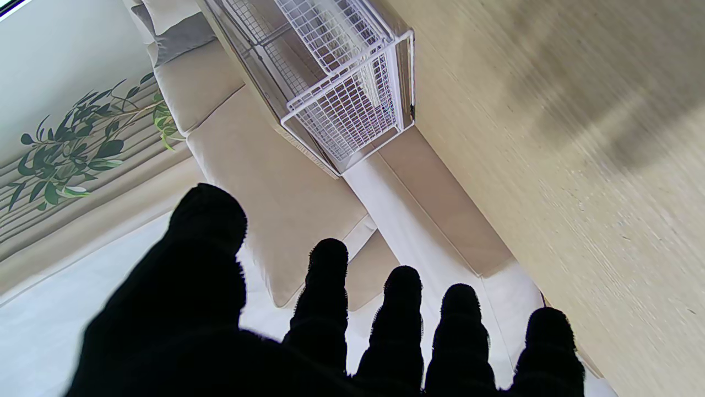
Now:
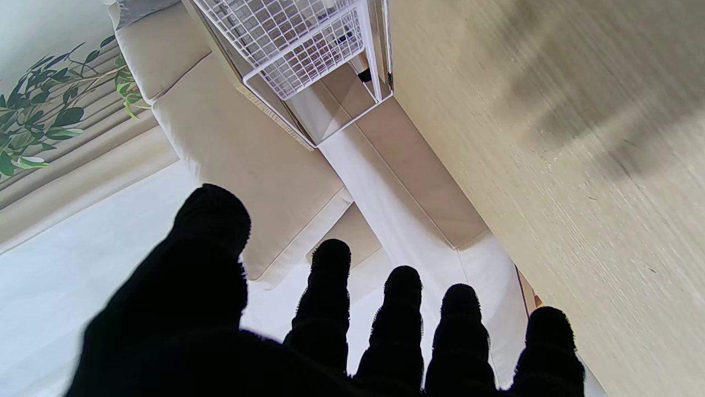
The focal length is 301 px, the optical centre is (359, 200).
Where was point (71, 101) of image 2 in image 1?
[112, 134]
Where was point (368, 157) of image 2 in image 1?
[391, 184]
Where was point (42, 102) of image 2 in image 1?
[86, 135]
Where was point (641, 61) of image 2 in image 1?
[667, 123]
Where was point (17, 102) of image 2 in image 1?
[63, 135]
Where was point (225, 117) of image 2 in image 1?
[254, 148]
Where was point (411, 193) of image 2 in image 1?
[433, 219]
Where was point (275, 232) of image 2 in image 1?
[300, 258]
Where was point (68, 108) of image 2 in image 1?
[109, 141]
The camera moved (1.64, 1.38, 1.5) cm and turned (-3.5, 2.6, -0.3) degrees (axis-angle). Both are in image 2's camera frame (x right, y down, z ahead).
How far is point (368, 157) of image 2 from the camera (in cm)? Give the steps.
Match in image 1: (391, 184)
Lens distortion: small
Without the rotation = (391, 184) rotated by (3.5, -2.6, 0.3) degrees = (377, 166)
Shift in x = 377 - 368 = 9 px, too small to triangulate
Depth by eye: about 52.2 cm
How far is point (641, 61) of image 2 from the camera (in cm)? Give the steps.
Match in image 1: (667, 123)
Lens distortion: too large to triangulate
Depth by eye: about 11.4 cm
